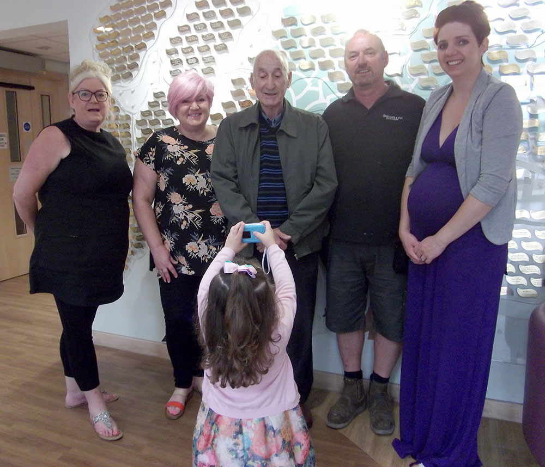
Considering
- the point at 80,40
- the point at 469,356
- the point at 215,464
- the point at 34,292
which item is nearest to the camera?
the point at 215,464

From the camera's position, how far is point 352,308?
7.15 feet

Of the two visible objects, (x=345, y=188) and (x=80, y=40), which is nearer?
(x=345, y=188)

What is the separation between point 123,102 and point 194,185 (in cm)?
105

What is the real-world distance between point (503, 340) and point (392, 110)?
3.97ft

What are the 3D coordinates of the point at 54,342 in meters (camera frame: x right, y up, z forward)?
(-1.51, -0.75, 3.14)

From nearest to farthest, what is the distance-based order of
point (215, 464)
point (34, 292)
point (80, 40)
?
point (215, 464) < point (34, 292) < point (80, 40)

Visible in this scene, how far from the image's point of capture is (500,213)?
5.29 feet

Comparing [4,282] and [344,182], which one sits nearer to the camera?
[344,182]

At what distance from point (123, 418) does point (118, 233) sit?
937 millimetres

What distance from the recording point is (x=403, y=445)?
6.42 feet

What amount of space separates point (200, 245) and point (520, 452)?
5.54ft

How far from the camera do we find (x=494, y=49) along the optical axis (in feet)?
6.49

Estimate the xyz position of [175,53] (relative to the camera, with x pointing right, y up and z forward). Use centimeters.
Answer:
(-55, 103, 259)

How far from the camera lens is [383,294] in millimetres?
2080

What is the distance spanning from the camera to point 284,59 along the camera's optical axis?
1.95 m

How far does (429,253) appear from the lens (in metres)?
1.69

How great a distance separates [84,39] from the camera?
2859 mm

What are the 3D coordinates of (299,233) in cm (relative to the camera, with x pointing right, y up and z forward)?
(11, 0, 191)

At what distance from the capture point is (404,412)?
1942 mm

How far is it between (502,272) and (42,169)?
187cm

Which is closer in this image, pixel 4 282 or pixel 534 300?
pixel 534 300

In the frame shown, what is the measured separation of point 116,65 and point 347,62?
1.56 meters
